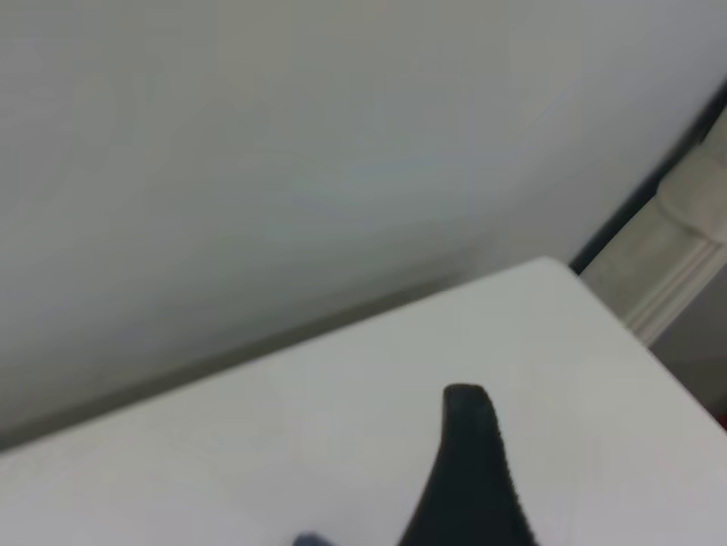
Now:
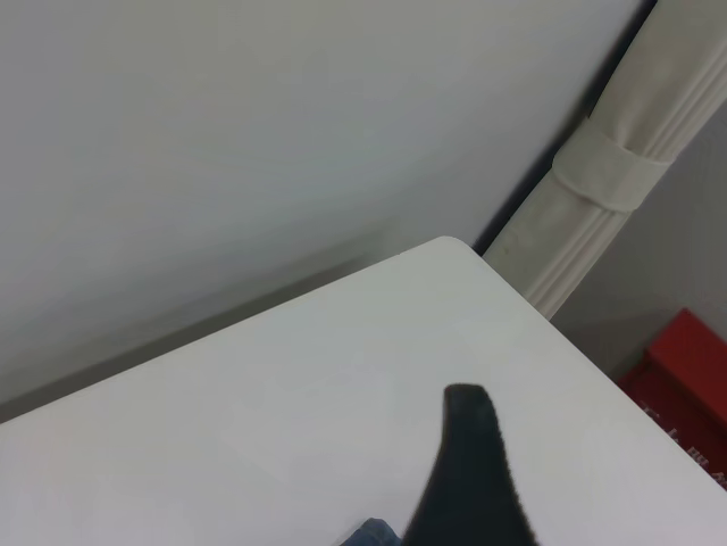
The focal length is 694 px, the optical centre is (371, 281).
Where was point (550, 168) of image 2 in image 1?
[655, 194]
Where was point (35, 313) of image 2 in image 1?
[150, 308]
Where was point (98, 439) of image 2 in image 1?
[202, 436]
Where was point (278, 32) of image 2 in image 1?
[406, 42]
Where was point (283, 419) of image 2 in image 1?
[380, 432]
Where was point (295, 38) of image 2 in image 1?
[421, 49]
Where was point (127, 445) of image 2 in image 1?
[230, 444]
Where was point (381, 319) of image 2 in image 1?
[479, 338]
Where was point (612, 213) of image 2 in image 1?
[718, 246]
